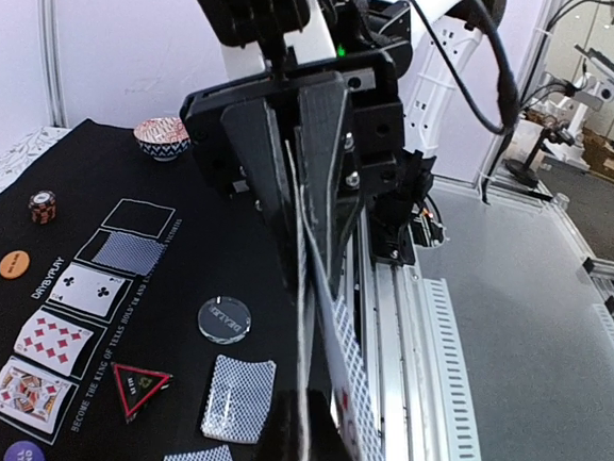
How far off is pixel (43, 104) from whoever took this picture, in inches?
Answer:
26.3 in.
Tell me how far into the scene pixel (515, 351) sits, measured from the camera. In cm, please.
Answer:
42.0 cm.
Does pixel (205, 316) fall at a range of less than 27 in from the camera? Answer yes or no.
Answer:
Yes.
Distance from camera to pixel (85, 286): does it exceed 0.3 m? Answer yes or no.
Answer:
Yes.
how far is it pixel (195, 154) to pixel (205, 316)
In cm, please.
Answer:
27.1 cm.
